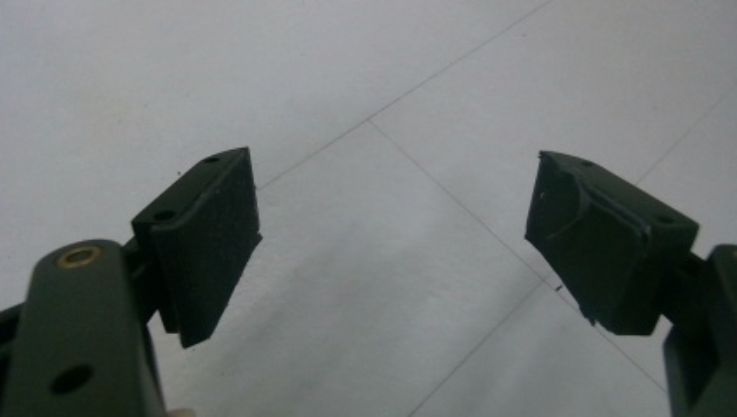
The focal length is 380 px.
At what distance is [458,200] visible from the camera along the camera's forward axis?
142mm

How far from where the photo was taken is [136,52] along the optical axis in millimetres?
181

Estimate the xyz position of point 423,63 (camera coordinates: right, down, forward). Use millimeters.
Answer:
(26, -68, 177)

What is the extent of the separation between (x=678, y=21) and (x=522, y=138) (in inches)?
4.67

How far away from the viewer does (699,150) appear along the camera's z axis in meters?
0.15

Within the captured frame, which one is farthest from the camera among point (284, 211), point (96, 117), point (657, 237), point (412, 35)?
point (412, 35)

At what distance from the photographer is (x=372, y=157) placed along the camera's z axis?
0.498 ft

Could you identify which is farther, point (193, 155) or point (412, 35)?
point (412, 35)

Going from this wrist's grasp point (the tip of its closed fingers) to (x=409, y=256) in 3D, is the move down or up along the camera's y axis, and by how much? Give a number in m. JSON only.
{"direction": "down", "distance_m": 0.021}

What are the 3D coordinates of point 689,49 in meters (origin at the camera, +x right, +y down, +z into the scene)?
(0.154, -0.077, 0.180)

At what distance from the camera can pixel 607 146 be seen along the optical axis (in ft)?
0.50

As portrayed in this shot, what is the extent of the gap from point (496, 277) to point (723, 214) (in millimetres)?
91

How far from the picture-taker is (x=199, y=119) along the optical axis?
161 mm

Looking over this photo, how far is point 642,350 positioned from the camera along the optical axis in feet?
0.38

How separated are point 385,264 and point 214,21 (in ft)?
0.51

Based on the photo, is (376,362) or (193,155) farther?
(193,155)

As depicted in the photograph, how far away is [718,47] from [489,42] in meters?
0.11

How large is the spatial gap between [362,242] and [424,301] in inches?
1.16

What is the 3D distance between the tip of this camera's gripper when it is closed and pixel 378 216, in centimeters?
3.2

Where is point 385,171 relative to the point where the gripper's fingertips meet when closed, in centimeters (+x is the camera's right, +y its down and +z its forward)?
(0.2, -1.0, 4.1)

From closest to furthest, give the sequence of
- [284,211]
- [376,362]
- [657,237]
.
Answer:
[657,237], [376,362], [284,211]

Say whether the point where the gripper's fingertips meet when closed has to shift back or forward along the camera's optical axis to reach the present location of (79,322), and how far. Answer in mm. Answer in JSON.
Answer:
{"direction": "back", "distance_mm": 55}

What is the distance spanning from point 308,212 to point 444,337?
0.06m

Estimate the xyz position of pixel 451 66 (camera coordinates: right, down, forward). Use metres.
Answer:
(0.038, -0.066, 0.176)

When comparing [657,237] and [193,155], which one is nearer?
[657,237]

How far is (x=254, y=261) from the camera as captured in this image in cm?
13.1

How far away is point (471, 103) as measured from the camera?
16.5 centimetres
